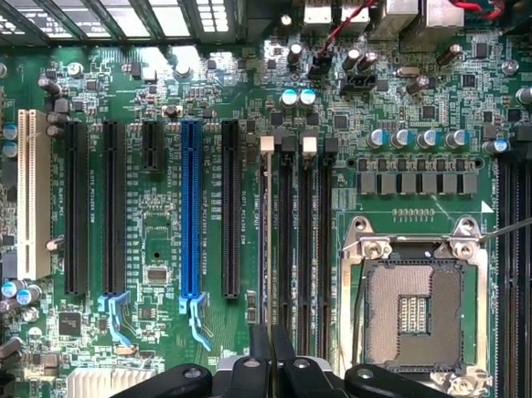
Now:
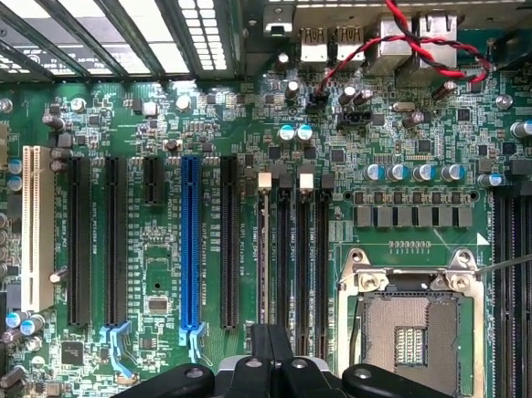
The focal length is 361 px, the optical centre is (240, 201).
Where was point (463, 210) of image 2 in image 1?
[468, 176]
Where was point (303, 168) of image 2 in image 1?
[306, 132]
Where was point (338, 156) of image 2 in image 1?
[341, 122]
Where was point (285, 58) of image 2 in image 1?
[288, 21]
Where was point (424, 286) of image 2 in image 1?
[428, 254]
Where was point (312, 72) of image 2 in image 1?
[315, 37]
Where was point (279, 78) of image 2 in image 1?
[281, 42]
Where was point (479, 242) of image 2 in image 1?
[483, 210]
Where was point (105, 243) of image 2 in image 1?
[103, 211]
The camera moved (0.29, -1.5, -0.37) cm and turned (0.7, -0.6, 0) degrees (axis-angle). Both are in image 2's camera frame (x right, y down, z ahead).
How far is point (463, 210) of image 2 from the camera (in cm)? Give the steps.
Match in image 1: (468, 176)
Lens distortion: small
Corrected for the turn = (468, 176) rotated by (-0.7, 0.6, 0) degrees = (473, 180)
Disparity in y = 180 - 210 = -30 px
Pixels from centre = 180 - 201 = -21 px
Depth = (focal length * move down - pixels from centre * move ahead) / disparity = (361 * (-1.5) - (-21) * (-0.37)) / (-30) = (-541.5 - 7.77) / (-30) = -549.27 / (-30) = 18.3 cm
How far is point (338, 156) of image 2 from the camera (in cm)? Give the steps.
Match in image 1: (341, 122)
Lens distortion: small
Corrected for the turn = (341, 122) rotated by (-0.7, 0.6, 0) degrees = (345, 126)
Disparity in y = 126 - 156 = -30 px
Pixels from centre = 126 - 201 = -75 px
Depth = (focal length * move down - pixels from centre * move ahead) / disparity = (361 * (-1.5) - (-75) * (-0.37)) / (-30) = (-541.5 - 27.75) / (-30) = -569.25 / (-30) = 19.0 cm
